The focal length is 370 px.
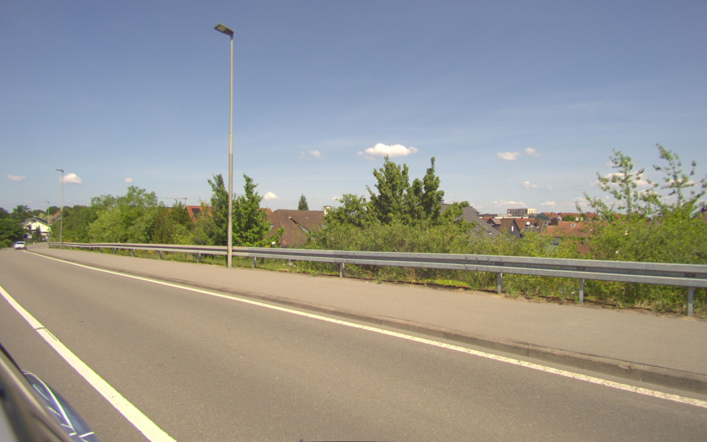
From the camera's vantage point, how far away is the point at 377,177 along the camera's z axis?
14.3 metres

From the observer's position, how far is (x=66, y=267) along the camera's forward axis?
16.3 metres

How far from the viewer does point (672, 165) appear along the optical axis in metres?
10.1

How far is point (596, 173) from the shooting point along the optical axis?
32.7ft

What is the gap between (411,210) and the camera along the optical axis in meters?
14.4

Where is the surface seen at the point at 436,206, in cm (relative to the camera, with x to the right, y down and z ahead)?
(321, -47, 1335)

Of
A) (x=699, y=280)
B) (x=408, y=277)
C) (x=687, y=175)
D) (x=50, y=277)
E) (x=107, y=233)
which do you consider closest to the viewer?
(x=699, y=280)

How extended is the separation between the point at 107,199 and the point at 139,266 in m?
25.6

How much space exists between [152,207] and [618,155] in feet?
89.7

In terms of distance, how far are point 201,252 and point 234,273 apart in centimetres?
374

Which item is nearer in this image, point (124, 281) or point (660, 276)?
point (660, 276)

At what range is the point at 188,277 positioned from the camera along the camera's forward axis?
10.7m

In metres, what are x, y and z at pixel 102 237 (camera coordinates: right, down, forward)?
(-18.69, 1.27, 27.94)

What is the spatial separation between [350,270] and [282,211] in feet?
110

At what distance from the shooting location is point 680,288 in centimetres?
617

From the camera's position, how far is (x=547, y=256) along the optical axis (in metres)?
7.05

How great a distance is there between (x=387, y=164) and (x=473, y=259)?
8.36 m

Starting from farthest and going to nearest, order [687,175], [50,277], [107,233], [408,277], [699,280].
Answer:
[107,233] → [50,277] → [687,175] → [408,277] → [699,280]

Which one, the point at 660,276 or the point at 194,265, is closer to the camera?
the point at 660,276

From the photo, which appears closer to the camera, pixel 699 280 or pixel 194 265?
pixel 699 280

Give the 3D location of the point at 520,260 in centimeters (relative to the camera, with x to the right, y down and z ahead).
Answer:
(304, 70, 650)

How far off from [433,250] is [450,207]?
682 cm

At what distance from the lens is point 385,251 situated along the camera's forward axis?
8.40 metres
